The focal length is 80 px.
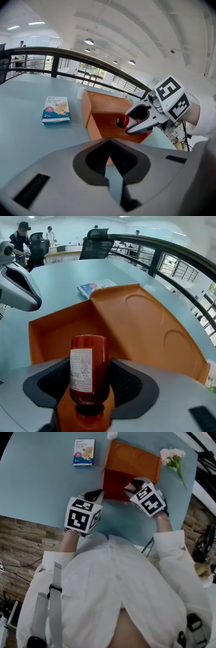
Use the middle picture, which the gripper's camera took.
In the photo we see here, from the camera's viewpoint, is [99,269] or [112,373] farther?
[99,269]

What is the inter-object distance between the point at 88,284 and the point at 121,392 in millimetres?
305

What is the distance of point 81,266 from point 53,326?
0.460 metres

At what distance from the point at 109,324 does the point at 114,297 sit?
6.8 centimetres

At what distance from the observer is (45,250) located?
82.2 cm

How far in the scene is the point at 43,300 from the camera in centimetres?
22.0

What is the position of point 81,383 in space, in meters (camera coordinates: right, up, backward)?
(-0.027, -0.068, -0.079)

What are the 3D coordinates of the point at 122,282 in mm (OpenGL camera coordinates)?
(70, 188, -353)

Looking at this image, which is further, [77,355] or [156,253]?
[156,253]

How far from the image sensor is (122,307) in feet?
0.500

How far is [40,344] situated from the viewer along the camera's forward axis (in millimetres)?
128

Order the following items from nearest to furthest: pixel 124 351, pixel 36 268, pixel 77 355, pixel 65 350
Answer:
1. pixel 77 355
2. pixel 124 351
3. pixel 65 350
4. pixel 36 268

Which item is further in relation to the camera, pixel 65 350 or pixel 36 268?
pixel 36 268

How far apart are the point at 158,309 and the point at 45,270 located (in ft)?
2.015

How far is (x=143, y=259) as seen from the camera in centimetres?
220.8

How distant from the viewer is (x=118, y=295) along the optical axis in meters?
0.169

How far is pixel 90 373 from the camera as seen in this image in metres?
0.085

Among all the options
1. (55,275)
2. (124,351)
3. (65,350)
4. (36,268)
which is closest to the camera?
(124,351)

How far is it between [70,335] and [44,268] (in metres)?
0.597

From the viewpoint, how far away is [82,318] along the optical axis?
0.184 meters

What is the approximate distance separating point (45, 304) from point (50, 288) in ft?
0.327

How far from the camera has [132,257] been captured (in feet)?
2.245

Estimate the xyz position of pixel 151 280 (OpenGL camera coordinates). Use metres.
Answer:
(0.270, 0.252, -0.438)
